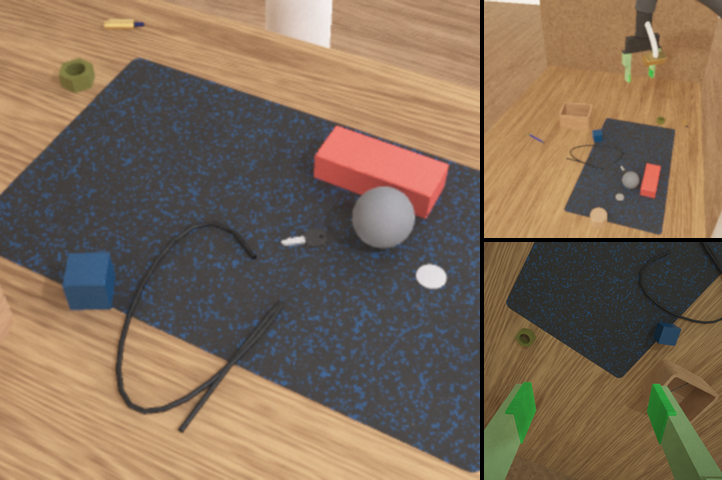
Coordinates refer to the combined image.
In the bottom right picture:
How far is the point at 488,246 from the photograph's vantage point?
0.285m

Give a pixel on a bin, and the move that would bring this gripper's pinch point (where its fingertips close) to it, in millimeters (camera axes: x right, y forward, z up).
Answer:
[684,394], offset (207, 318, -57)

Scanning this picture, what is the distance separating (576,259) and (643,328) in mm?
177

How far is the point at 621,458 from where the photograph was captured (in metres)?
0.549

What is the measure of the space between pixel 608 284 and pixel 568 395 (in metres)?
0.269

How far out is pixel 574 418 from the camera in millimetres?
467

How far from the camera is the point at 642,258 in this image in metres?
0.301

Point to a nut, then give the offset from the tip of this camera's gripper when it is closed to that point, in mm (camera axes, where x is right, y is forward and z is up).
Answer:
(523, 341), offset (-154, 235, 64)

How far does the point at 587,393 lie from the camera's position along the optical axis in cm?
43.0

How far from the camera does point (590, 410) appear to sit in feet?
1.493

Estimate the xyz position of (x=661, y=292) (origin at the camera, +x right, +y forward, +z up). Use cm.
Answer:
(10.7, 32.7, 12.6)

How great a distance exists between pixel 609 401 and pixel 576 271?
30.0 centimetres

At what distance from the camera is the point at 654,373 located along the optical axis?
39.6cm

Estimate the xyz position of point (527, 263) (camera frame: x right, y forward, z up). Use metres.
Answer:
(-0.130, 0.297, 0.167)

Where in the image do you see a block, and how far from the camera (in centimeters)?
(667, 334), 32.9 centimeters

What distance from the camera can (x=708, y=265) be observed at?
1.017 feet

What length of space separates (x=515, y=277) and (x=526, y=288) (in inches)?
0.95
